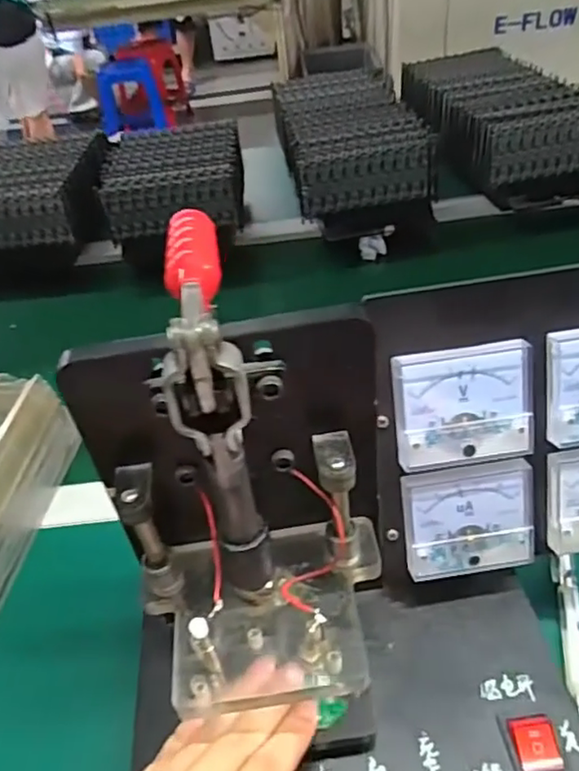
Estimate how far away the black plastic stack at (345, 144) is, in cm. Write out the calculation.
Endpoints: (287, 166), (436, 137)
True size ≈ 21.9 cm
Apparent size = sqrt((436 - 287)^2 + (166 - 137)^2) = 152 px
Focal length ≈ 620 px
Distance from the camera = focal length * true size / apparent size = 620 * 21.9 / 152 = 89.3 cm
